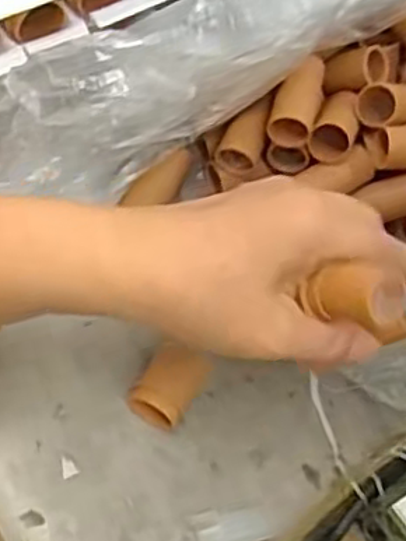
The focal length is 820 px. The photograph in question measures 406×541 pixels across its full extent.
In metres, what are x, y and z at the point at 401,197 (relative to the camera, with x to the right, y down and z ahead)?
(0.098, -0.036, 0.422)

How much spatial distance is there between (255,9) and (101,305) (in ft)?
0.437

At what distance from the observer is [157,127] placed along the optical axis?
1.263 feet

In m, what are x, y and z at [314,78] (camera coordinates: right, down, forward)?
(0.053, -0.093, 0.410)

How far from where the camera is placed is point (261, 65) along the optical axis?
361 millimetres

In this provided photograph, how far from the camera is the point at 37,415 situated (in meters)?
0.378

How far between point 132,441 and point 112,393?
24 mm

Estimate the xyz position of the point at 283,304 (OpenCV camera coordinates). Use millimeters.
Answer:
(29, 13, 309)

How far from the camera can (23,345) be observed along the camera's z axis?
0.393 metres

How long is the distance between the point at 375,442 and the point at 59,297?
175mm

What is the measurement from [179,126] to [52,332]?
0.117 meters

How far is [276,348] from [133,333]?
115mm

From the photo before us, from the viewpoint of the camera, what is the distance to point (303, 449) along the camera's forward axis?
38.7 cm

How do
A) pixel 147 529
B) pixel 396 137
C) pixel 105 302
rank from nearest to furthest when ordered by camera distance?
pixel 105 302 → pixel 147 529 → pixel 396 137

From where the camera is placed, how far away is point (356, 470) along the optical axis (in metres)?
0.377

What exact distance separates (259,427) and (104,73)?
17.9 centimetres

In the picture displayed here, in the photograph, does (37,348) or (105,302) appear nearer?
(105,302)

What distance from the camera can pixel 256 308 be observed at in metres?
0.300

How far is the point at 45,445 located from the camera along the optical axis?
0.375 metres

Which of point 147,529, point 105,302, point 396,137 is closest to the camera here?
point 105,302

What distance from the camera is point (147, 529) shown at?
0.362m
